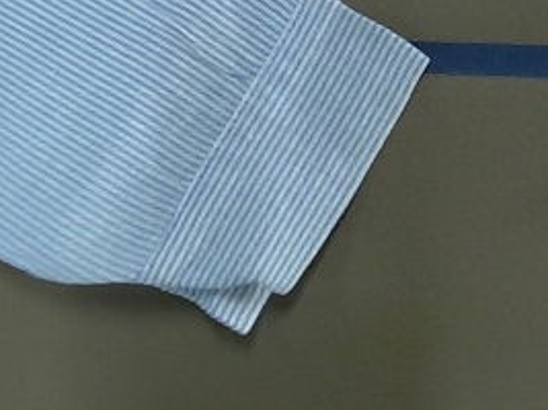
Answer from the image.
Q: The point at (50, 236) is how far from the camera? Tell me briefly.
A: Close to 29.4 cm.
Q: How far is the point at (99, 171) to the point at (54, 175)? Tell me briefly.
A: It comes to 1.4 cm.
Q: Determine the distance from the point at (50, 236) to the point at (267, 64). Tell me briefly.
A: Roughly 8.6 cm in a straight line.
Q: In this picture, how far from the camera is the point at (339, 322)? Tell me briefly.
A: I'd estimate 29.0 cm.
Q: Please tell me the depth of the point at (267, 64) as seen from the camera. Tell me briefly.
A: The point at (267, 64) sits about 29.4 cm away.
